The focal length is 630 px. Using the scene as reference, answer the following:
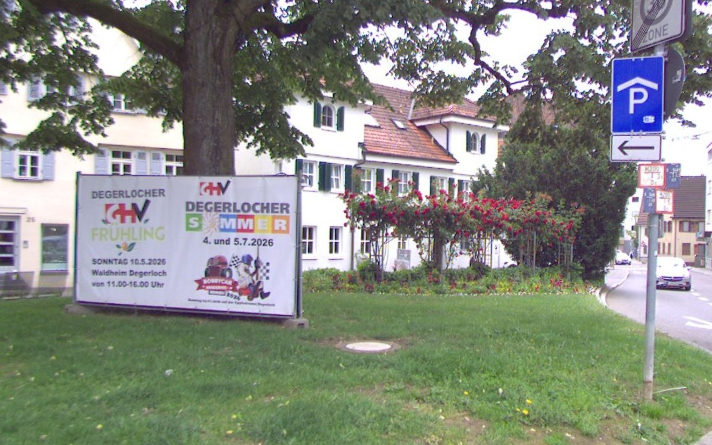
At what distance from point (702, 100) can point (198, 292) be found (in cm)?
857

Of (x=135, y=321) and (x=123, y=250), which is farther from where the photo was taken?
(x=123, y=250)

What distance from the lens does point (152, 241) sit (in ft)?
29.3

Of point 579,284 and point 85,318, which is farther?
point 579,284

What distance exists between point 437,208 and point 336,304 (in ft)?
26.4

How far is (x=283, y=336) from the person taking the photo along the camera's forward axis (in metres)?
6.84

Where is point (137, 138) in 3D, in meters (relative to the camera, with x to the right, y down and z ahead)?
(-7.80, -2.91, 23.37)

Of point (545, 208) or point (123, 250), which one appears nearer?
point (123, 250)

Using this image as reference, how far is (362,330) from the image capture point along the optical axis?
793 centimetres

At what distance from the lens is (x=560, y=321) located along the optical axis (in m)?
9.31

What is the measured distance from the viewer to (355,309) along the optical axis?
9.95m

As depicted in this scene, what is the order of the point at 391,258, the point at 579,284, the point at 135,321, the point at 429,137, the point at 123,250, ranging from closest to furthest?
1. the point at 135,321
2. the point at 123,250
3. the point at 579,284
4. the point at 391,258
5. the point at 429,137

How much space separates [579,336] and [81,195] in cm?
716

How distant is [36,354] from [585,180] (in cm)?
2023

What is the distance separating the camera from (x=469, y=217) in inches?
726

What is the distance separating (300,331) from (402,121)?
85.2 feet

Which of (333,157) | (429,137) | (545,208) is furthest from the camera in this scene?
(429,137)

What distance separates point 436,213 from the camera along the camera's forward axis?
59.1 feet

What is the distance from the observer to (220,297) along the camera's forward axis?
28.2 ft

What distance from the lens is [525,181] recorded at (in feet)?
76.6

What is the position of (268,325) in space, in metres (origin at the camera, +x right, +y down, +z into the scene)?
(-1.08, 1.23, 7.86)

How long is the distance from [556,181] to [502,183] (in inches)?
81.2

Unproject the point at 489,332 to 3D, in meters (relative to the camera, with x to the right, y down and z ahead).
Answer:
(1.70, 1.34, 7.77)
